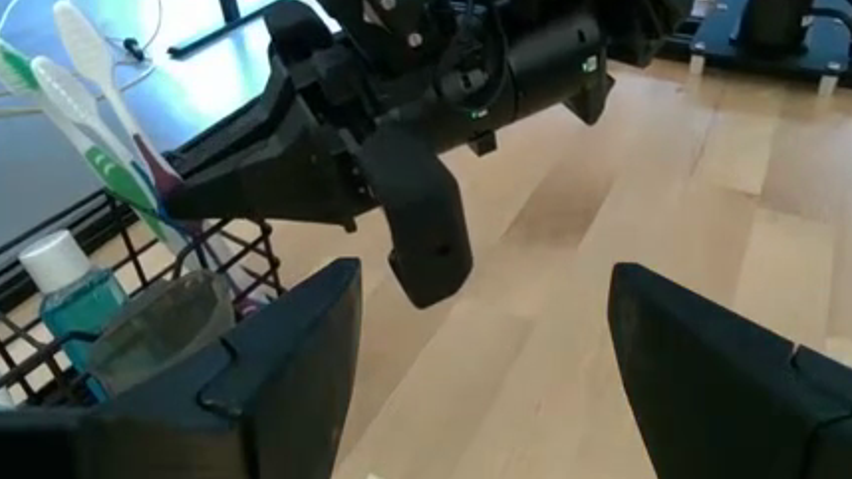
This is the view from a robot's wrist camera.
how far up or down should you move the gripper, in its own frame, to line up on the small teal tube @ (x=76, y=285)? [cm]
down: 9.6 centimetres
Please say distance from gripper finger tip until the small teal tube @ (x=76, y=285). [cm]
26.1 centimetres
